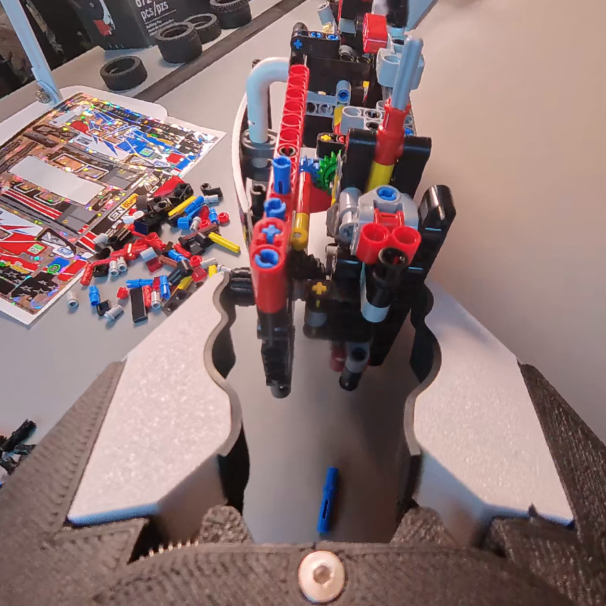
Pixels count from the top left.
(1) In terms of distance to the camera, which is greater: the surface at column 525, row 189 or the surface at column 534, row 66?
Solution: The surface at column 534, row 66
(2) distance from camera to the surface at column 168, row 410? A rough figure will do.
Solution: 3 inches
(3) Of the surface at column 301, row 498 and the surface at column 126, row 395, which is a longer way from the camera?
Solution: The surface at column 301, row 498
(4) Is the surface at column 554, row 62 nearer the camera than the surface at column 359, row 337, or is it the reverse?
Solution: The surface at column 359, row 337
